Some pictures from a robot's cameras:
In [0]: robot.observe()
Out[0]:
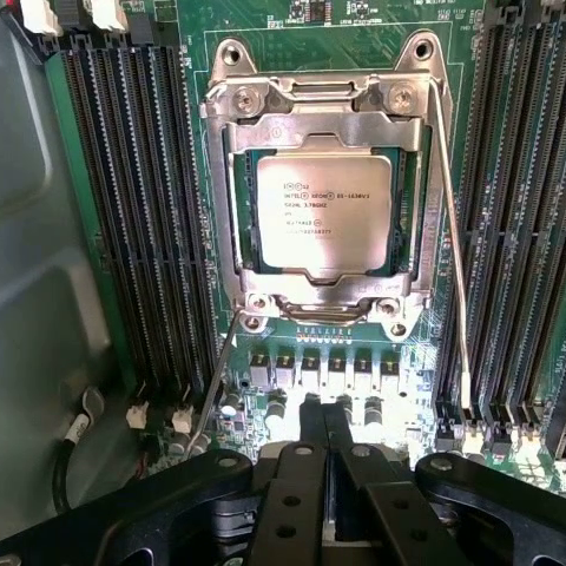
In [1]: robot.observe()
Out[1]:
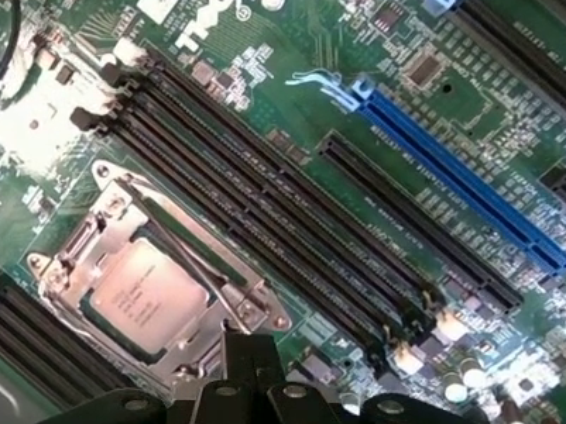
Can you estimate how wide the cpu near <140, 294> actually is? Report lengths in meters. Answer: That'd be about 0.042 m.
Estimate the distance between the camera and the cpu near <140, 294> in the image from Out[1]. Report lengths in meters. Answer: It's roughly 0.232 m from the lens.
